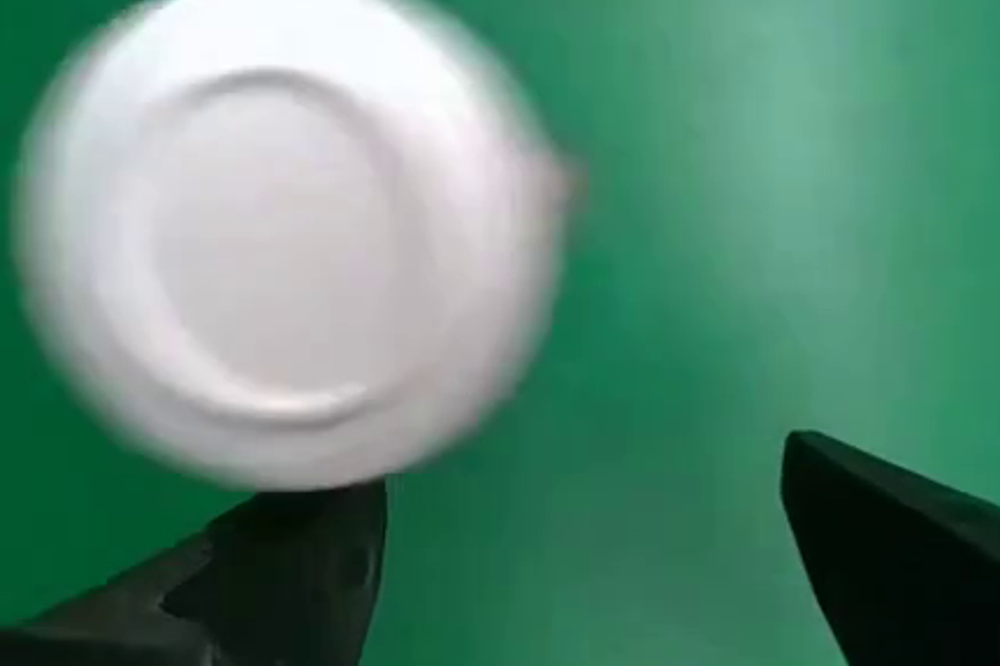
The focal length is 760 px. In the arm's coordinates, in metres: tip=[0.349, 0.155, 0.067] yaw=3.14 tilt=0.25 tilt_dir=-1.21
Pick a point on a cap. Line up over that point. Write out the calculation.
Cap: pixel (288, 230)
Where the gripper would land: (597, 371)
Offset right in the image ≈ -0.031 m
Offset up in the image ≈ 0.033 m
Image right, in the arm's axes = (cos(yaw), sin(yaw)) = (cos(3.14), sin(3.14)) = (-1.000, 0.002)
Image up, in the arm's axes = (-sin(yaw), cos(yaw)) = (-0.002, -1.000)
Move = offset right · image right + offset up · image up = -0.031 · (-1.000, 0.002) + 0.033 · (-0.002, -1.000) = (0.031, -0.033) m
Target = tip + move = (0.349, 0.155) + (0.031, -0.033) = (0.380, 0.122) m
Distance to move = √(0.031² + (-0.033)²) = 0.045 m
Lined up to begin with (within 0.02 m)? 0.045 ≥ 0.02, so no
